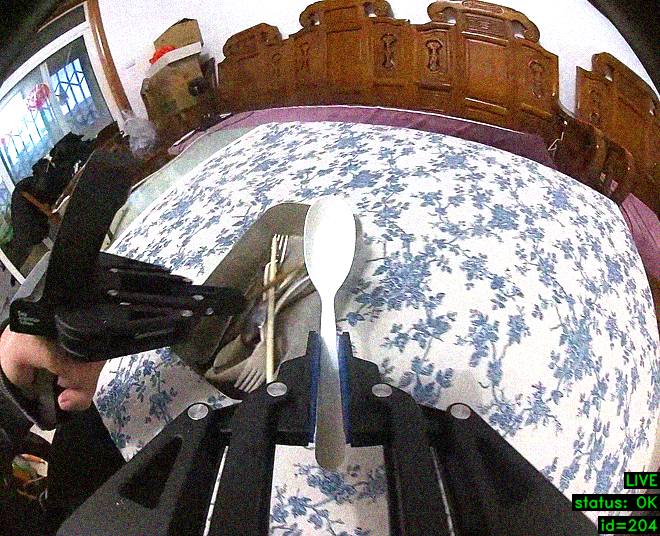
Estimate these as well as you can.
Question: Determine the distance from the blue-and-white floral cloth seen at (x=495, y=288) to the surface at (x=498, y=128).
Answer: Approx. 97.3cm

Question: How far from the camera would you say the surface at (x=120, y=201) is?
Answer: Approx. 8.5cm

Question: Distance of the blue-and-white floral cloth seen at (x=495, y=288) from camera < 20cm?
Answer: Nope

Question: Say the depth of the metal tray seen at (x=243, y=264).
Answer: Approx. 28.1cm

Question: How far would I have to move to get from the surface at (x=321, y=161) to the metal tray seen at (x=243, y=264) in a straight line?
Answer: Approx. 28.8cm

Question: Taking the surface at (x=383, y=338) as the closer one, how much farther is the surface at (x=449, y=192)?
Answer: Approx. 11.7cm

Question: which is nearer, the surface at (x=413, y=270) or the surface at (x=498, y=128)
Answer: The surface at (x=413, y=270)

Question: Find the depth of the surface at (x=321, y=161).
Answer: Approx. 45.8cm

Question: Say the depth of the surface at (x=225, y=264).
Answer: Approx. 25.4cm

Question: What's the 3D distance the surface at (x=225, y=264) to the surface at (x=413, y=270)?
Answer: Approx. 20.4cm

